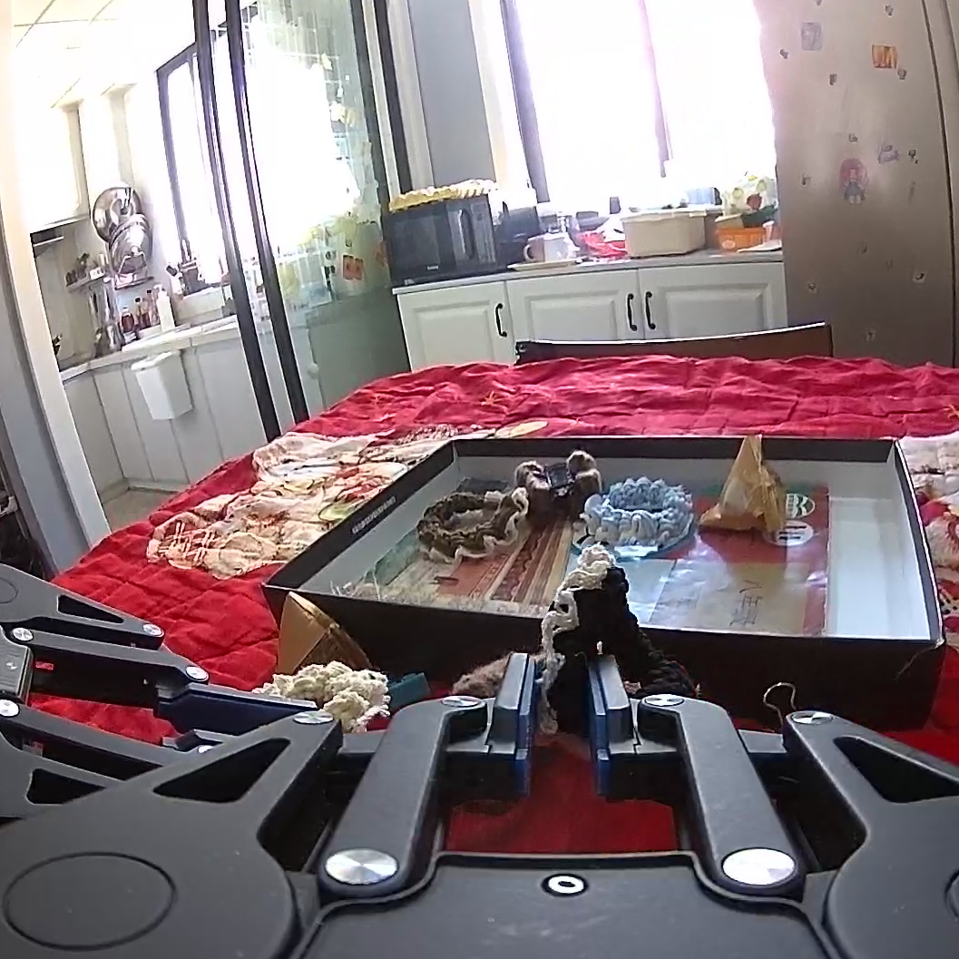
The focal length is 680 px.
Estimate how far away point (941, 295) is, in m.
1.285
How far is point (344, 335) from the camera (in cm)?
227.6
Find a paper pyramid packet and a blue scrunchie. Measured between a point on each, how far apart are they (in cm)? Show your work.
Paper pyramid packet: pixel (749, 489), depth ≈ 37.1 cm
Blue scrunchie: pixel (640, 512), depth ≈ 37.8 cm
Difference in the image plane ≈ 6.3 cm
Depth difference = 37.8 - 37.1 = 0.7 cm
Straight-line distance = sqrt(difference in the image plane^2 + depth difference^2) = sqrt(6.3^2 + 0.7^2) = 6.3 cm
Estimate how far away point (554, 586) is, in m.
0.364
